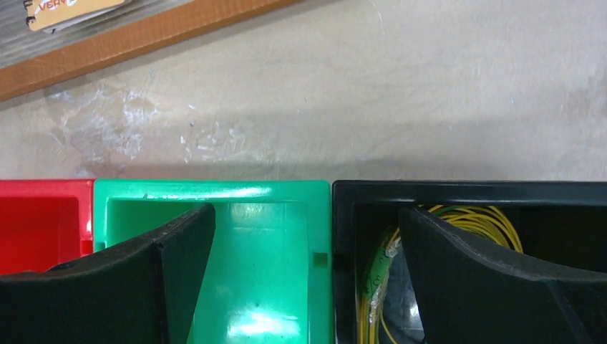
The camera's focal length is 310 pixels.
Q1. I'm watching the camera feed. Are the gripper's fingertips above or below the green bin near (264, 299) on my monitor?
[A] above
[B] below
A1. A

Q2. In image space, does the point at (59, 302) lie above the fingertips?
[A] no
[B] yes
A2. A

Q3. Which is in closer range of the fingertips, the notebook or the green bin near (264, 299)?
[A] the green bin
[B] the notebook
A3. A

